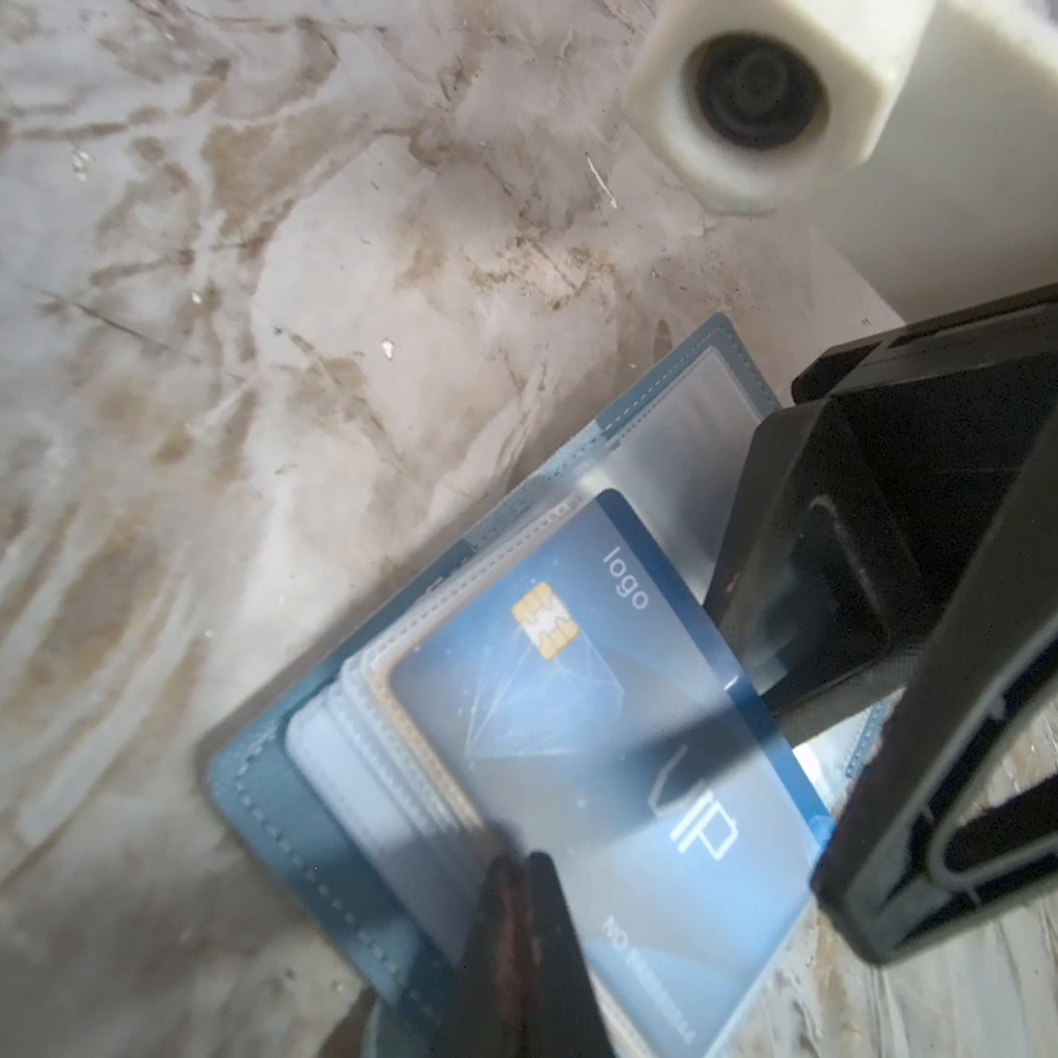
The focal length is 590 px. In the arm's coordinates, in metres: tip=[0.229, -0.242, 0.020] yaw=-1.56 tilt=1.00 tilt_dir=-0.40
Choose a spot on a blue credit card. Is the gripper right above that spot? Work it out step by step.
Blue credit card: at (598, 733)
Spot straight below the gripper: (487, 882)
Error right in the picture ≈ 0.010 m
Error up in the picture ≈ 0.022 m
Picture right, in the arm's axes = (cos(yaw), sin(yaw)) = (cos(-1.56), sin(-1.56)) = (0.011, -1.000)
Picture up, in the arm's axes = (-sin(yaw), cos(yaw)) = (1.000, 0.011)
Move = error right × picture right + error up × picture up = 0.010 × (0.011, -1.000) + 0.022 × (1.000, 0.011) = (0.022, -0.010) m
Goal = tip + move = (0.229, -0.242) + (0.022, -0.010) = (0.251, -0.252) m
Distance to move = √(0.022² + (-0.010)²) = 0.024 m
Lined up (within 0.02 m)? 0.024 ≥ 0.02, so no
